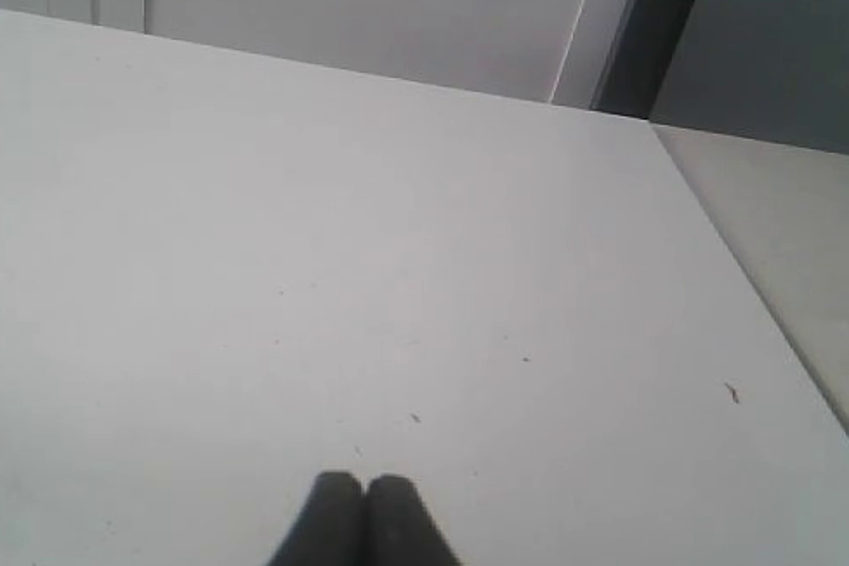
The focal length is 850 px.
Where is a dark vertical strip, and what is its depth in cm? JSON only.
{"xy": [627, 89], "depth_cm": 106.0}
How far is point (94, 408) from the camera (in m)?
0.343
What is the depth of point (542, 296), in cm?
46.7
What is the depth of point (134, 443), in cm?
33.3
